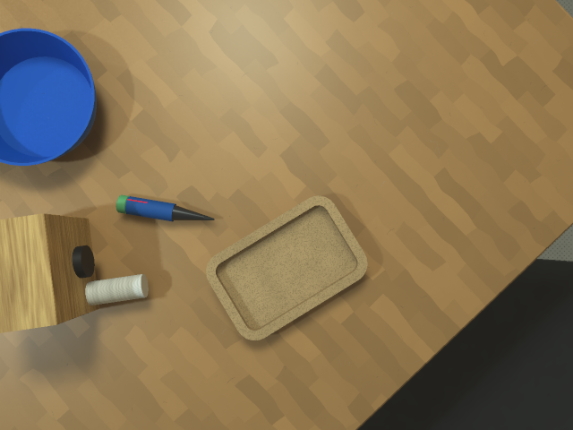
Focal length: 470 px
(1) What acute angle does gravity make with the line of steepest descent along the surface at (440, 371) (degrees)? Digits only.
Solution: 0
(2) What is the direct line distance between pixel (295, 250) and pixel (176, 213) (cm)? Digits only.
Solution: 11.7
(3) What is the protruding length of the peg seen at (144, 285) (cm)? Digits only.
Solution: 5.0
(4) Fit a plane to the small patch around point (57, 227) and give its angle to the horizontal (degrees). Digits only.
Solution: 90
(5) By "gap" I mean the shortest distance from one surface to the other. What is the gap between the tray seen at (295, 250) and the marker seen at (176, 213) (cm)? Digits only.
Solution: 2.9
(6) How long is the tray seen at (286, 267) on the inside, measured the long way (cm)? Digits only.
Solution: 11.9
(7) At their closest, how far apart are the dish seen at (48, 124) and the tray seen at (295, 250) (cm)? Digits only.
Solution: 16.0
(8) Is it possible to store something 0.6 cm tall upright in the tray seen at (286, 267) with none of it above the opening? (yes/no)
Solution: yes
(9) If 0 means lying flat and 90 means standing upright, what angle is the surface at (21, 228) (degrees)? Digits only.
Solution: 0
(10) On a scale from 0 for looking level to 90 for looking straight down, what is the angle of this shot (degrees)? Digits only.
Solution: 87
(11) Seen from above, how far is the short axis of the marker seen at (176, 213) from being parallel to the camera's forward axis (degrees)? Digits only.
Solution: 9
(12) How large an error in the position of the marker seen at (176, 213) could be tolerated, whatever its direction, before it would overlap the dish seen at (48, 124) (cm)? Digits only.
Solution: 6.0
